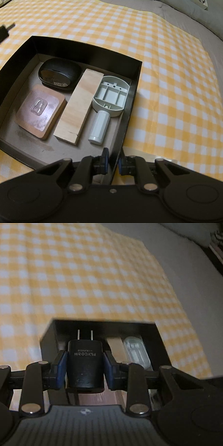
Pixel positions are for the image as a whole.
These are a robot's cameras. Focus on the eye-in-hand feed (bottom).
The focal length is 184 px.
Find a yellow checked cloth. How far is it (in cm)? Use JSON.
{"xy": [11, 255], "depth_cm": 34.7}
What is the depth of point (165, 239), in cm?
91.2
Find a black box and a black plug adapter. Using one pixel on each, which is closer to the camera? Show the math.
Black box: at (48, 334), depth ≈ 23.9 cm
Black plug adapter: at (85, 363), depth ≈ 13.6 cm
Compare the depths: 13.6 < 23.9
Answer: black plug adapter
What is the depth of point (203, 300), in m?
0.70
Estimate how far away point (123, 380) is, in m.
0.10
